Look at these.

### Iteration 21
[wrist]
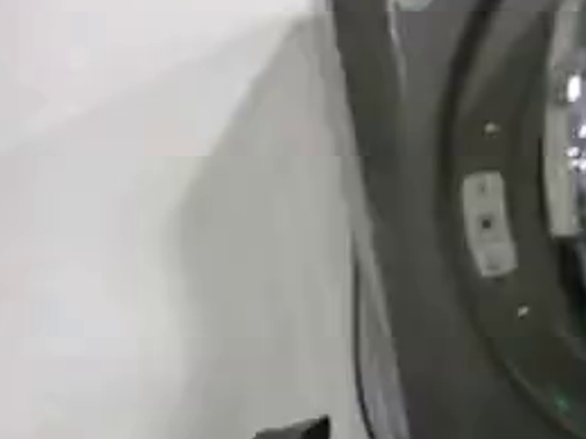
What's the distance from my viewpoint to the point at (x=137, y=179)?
The camera's distance to the point at (x=137, y=179) comes out to 1.39 meters.
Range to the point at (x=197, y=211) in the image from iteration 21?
From where the picture was taken, the point at (x=197, y=211) in the image from iteration 21 is about 1.38 meters away.

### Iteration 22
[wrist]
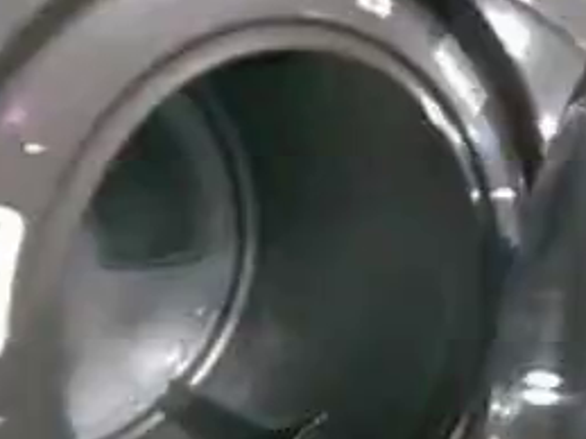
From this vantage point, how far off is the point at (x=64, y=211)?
The distance from the camera to the point at (x=64, y=211) is 0.48 meters.
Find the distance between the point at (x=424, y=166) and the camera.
As far as I can tell, the point at (x=424, y=166) is 0.72 meters from the camera.
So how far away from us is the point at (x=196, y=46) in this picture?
In this image, the depth of the point at (x=196, y=46) is roughly 0.53 meters.
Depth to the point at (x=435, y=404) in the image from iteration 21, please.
The depth of the point at (x=435, y=404) in the image from iteration 21 is 0.60 meters.
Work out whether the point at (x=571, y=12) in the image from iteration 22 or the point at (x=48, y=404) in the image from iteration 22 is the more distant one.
Of the pair the point at (x=571, y=12) in the image from iteration 22 and the point at (x=48, y=404) in the image from iteration 22, the one farther out is the point at (x=571, y=12) in the image from iteration 22.

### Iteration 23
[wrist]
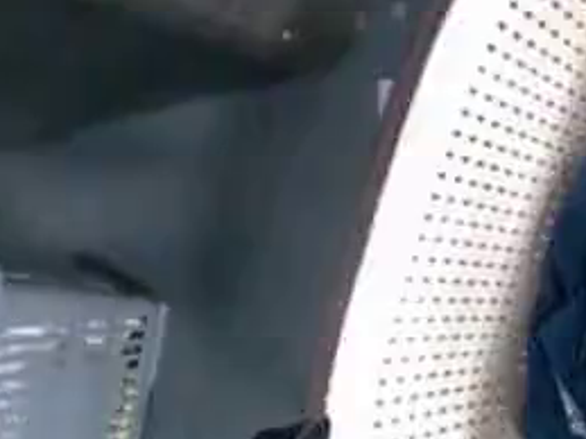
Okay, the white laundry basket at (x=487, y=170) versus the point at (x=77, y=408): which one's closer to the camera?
Between the white laundry basket at (x=487, y=170) and the point at (x=77, y=408), the one closer to the camera is the white laundry basket at (x=487, y=170).
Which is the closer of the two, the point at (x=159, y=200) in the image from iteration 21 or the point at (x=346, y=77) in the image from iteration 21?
Between the point at (x=159, y=200) in the image from iteration 21 and the point at (x=346, y=77) in the image from iteration 21, the one closer to the camera is the point at (x=346, y=77) in the image from iteration 21.
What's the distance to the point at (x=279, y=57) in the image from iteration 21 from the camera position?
Seen from the camera, the point at (x=279, y=57) in the image from iteration 21 lies at a depth of 1.40 meters.
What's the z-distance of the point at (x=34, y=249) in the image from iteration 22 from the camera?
The z-distance from the camera to the point at (x=34, y=249) in the image from iteration 22 is 0.47 meters.
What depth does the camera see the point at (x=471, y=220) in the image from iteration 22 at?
The distance from the camera to the point at (x=471, y=220) in the image from iteration 22 is 0.71 meters.
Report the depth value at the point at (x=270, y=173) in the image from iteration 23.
The camera's distance to the point at (x=270, y=173) in the image from iteration 23 comes out to 0.70 meters.
